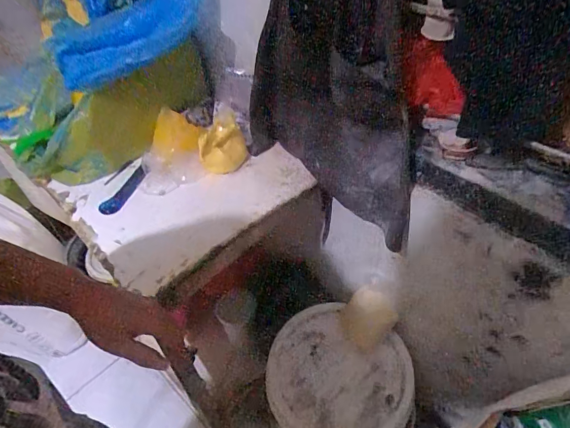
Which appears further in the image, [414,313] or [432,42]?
[414,313]

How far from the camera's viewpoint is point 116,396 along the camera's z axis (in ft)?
3.800

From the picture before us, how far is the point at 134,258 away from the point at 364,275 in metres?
0.484

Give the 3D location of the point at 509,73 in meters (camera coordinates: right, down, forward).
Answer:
(0.271, -0.169, 0.473)

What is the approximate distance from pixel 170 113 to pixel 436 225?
60.8 centimetres

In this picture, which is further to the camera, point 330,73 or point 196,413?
point 196,413

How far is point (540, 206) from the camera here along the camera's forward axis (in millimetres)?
530

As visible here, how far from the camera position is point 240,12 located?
2.743 ft

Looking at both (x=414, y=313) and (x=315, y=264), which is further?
(x=315, y=264)

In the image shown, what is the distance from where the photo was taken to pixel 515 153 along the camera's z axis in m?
0.562

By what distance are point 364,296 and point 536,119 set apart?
1.685ft

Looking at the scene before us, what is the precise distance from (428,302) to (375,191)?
0.814 ft

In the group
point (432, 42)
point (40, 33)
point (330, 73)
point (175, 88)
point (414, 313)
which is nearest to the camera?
point (432, 42)

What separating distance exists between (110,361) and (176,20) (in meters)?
0.992

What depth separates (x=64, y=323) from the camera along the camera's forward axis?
118.3cm

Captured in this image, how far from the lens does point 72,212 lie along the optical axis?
75.7cm

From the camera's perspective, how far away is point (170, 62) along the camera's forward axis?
102.6cm

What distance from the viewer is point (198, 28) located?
937 millimetres

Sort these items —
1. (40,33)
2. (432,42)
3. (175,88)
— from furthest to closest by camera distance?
(40,33)
(175,88)
(432,42)

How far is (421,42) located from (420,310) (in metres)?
0.505

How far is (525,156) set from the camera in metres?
0.557

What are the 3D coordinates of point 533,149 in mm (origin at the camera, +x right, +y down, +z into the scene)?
(346, -90, 546)

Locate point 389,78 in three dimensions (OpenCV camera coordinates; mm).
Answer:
(162, -209, 609)
